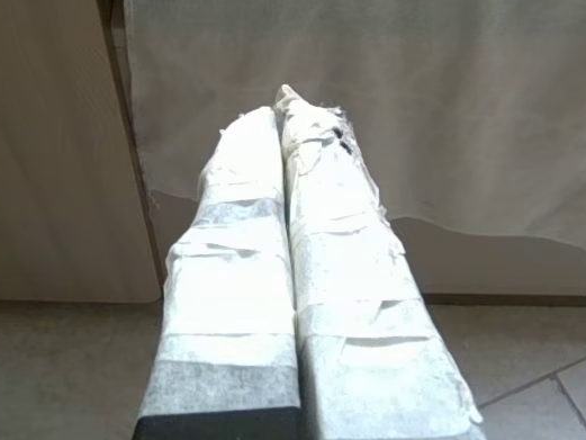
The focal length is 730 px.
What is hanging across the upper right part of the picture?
It is a thin sheet of plain fabric-like material with an uneven lower edge.
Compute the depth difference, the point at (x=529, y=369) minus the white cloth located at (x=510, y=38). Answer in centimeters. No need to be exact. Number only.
35
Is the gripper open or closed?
Closed, or very nearly so.
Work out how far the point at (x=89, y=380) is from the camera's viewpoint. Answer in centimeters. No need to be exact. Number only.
69
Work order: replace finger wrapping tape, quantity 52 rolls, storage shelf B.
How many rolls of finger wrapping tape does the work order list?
The work order lists 52 rolls.
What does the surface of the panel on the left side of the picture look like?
It has a light brown, wood-like look with a faint grain.
